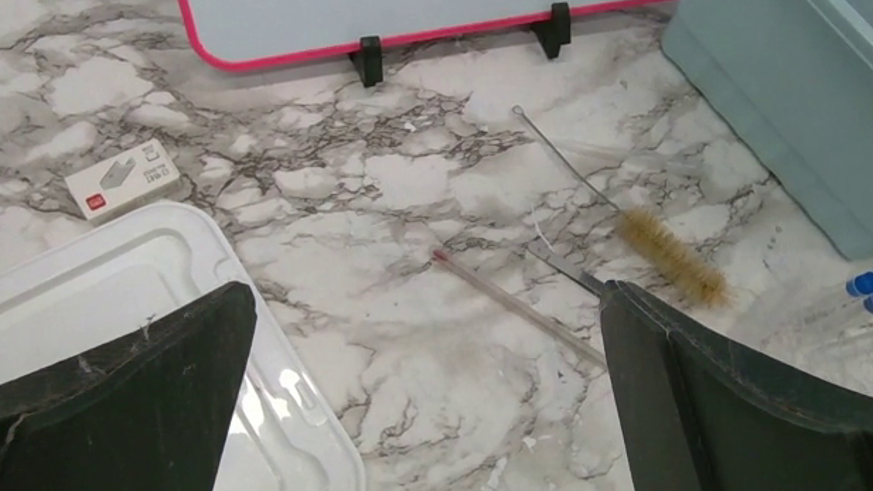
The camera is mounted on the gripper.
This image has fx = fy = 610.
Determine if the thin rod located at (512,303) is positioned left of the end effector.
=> no
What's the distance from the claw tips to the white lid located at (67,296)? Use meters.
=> 0.274 m
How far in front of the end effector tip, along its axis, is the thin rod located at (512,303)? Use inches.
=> 5.1 in
